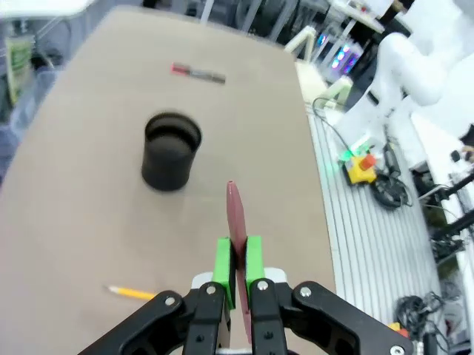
[request] will need to grip the dark cup at 173,137, how wide is it
I need it in centimeters.
[reply] 7.1
[request] What is the true length of the dark cup at 173,137, not its size in pixels (centimeters)?
[reply] 12.3
[request] Which is nearer to us in this shot, the dark cup at 173,137 or the yellow pencil at 134,293?
[reply] yellow pencil
[request] Between the yellow pencil at 134,293 and the dark cup at 173,137, what's the distance (centimeters)?
[reply] 24.4
